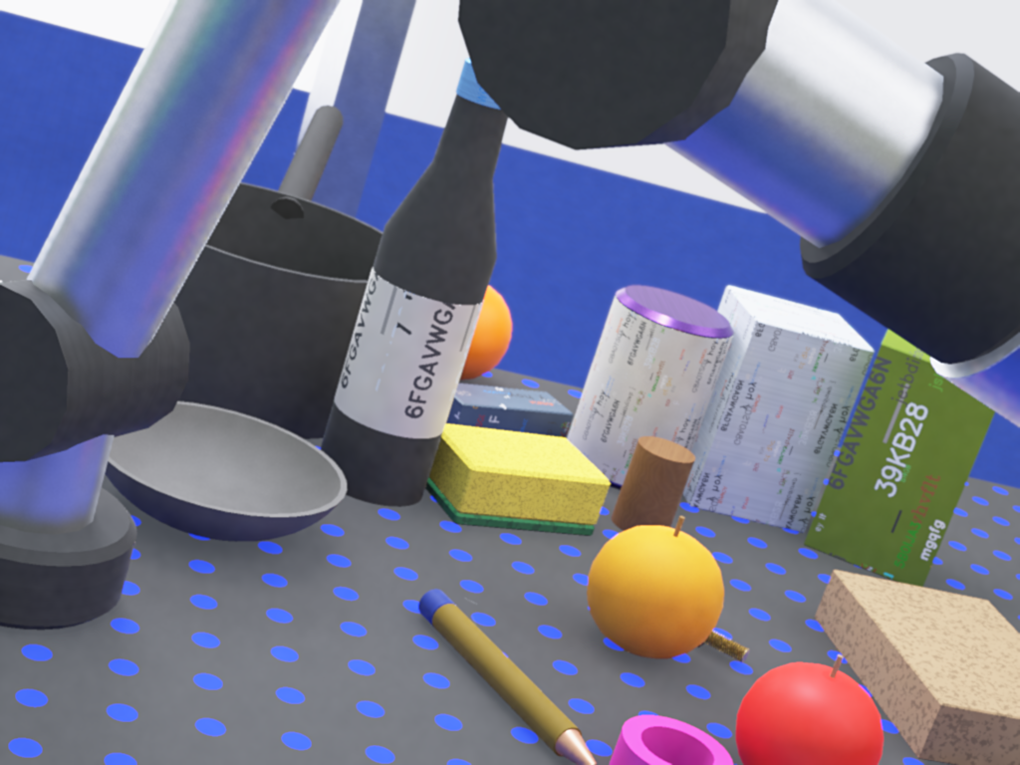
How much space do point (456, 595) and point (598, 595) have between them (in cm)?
7.0

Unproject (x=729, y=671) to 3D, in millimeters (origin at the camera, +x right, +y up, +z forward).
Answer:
(107, -141, 858)

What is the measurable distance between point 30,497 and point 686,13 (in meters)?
0.396

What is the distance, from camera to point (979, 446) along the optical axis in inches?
40.00

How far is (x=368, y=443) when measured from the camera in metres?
0.910

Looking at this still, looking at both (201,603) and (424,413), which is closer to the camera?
(201,603)

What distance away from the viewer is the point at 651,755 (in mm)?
714

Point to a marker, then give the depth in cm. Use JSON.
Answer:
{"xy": [505, 678], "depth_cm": 75.5}

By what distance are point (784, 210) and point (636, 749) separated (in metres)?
0.335

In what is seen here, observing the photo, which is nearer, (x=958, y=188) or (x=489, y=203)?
(x=958, y=188)

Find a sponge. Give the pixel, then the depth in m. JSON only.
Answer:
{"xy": [515, 481], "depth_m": 0.931}

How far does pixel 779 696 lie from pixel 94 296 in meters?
0.322

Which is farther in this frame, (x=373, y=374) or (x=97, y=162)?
(x=373, y=374)

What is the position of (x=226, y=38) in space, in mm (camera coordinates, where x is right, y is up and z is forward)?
(-99, 120, 617)

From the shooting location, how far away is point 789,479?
3.492ft

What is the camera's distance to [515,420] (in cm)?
107.5

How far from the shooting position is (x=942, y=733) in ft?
2.714

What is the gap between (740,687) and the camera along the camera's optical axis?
0.845m

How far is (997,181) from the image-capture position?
0.421 metres
